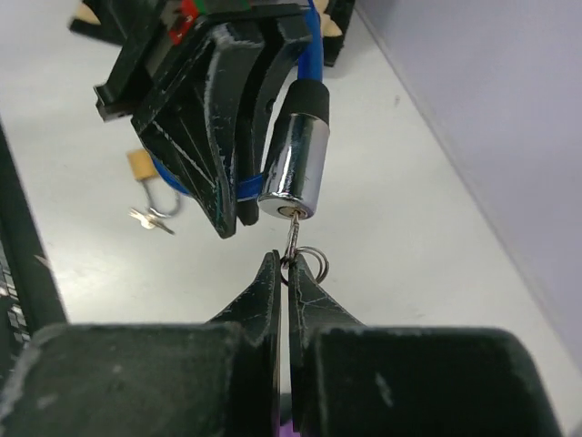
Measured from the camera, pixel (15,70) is 0.552 meters away.
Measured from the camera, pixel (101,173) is 0.531 meters away.
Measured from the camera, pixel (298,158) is 0.153 meters away.
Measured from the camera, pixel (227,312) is 0.086 meters away.
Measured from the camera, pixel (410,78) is 0.725 meters away.
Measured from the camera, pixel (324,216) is 0.596 meters away.
